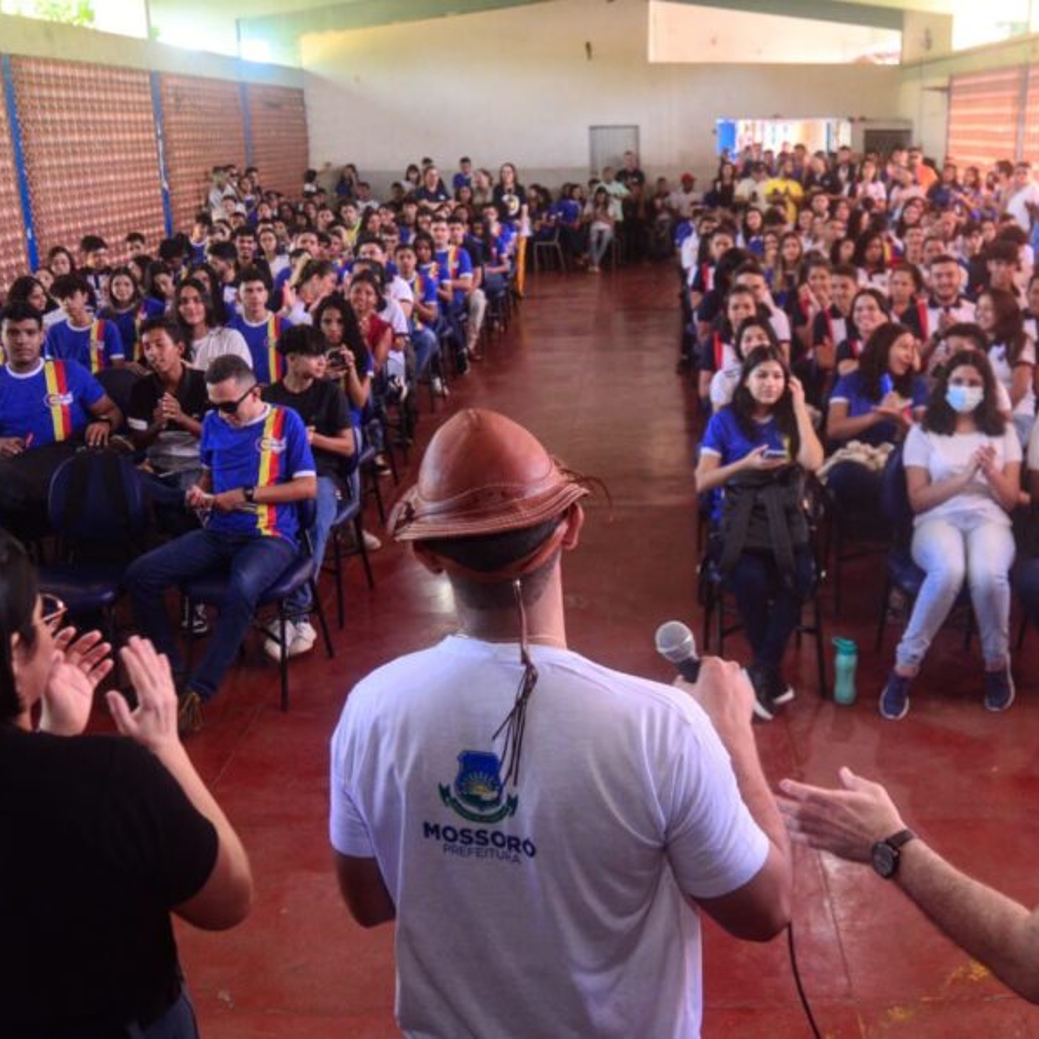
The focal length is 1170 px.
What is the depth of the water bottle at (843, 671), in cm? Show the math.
Edge pixels: (845, 637), (844, 705)
Actual size ≈ 27.3 cm
Size in pixels = √((845 - 844)² + (705 - 637)²) = 68 px
Distance = focal length · actual size / size in pixels = 1170 · 27.3 / 68 = 469.7 cm
